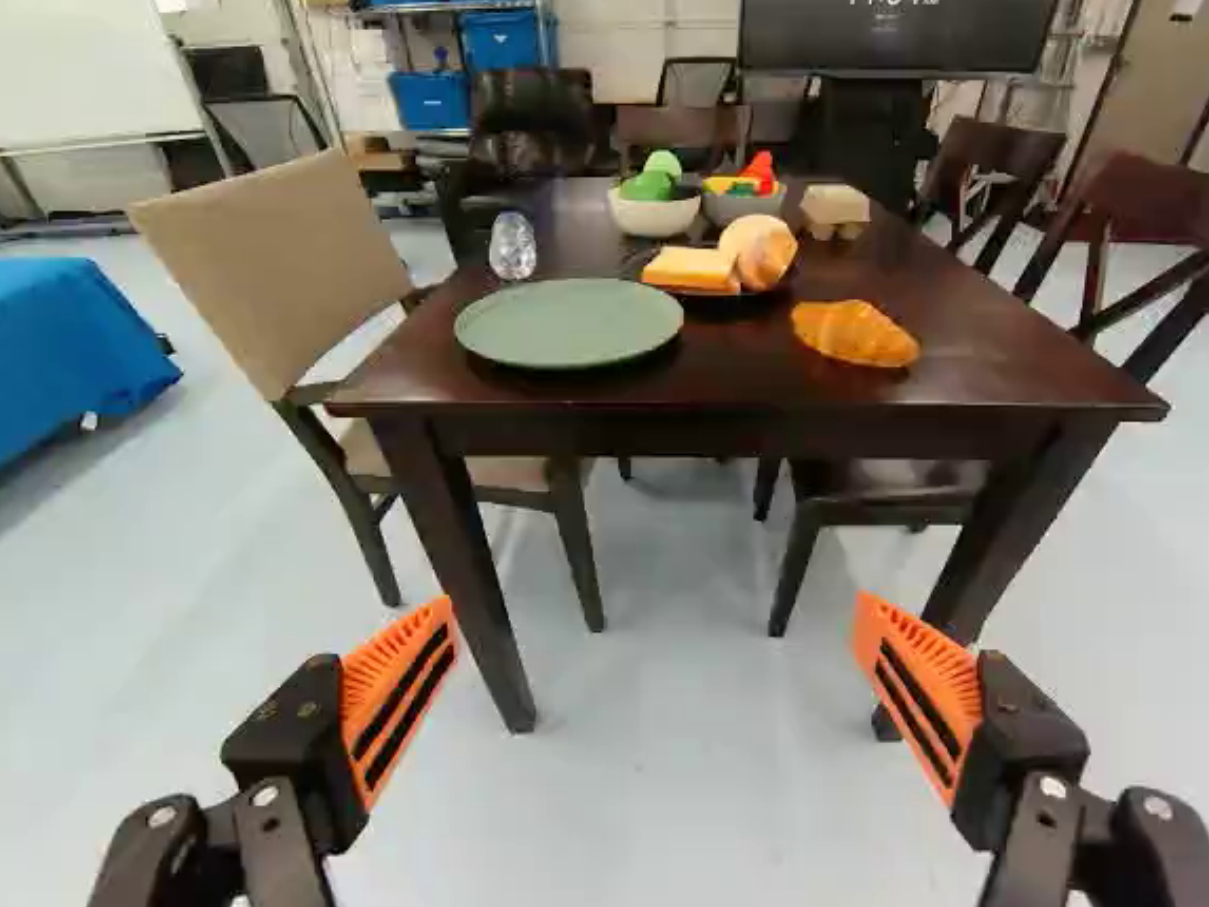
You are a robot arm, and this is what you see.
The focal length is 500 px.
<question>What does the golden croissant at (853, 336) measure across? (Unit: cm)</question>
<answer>6.5cm</answer>
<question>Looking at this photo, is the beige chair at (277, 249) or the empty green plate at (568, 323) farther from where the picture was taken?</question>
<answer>The beige chair</answer>
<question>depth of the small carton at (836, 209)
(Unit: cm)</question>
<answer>83.2cm</answer>
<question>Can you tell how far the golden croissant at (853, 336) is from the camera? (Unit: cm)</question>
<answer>49.6cm</answer>
